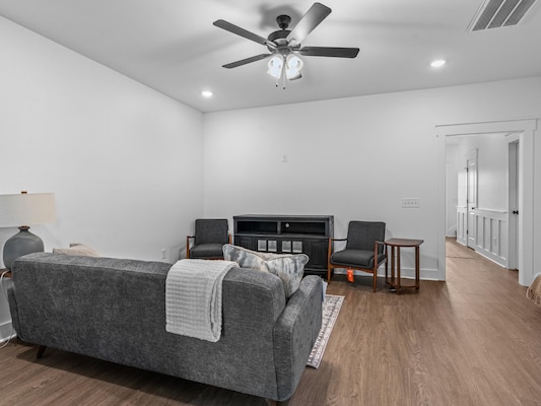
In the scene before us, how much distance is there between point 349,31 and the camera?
2.74m

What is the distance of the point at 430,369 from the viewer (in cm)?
205

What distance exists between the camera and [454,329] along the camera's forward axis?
268 cm

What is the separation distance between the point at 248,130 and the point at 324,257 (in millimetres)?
2445

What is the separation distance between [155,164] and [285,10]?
2.72 metres

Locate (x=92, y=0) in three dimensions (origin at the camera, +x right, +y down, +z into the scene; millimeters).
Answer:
(-1349, -1538, 2371)

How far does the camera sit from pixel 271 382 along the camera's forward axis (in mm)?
1557

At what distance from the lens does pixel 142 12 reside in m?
2.51

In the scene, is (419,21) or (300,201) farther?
(300,201)

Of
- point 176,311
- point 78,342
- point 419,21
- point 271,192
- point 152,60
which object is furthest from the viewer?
point 271,192

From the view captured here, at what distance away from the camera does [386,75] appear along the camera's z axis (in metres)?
3.76

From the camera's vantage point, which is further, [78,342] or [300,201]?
[300,201]

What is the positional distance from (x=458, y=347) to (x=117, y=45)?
13.3 ft

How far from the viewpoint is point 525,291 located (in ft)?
12.0

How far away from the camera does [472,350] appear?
7.54 feet

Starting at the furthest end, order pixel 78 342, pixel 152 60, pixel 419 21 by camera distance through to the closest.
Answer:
pixel 152 60 > pixel 419 21 > pixel 78 342

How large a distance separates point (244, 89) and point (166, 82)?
101 cm

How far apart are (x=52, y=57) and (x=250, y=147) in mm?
2846

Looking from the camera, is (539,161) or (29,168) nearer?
(29,168)

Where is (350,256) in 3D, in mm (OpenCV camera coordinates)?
(1003, 668, 3808)

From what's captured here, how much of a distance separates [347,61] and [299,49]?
100cm

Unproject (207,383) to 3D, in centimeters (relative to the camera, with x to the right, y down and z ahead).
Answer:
(-35, 100, 171)

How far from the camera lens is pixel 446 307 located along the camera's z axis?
10.5 ft
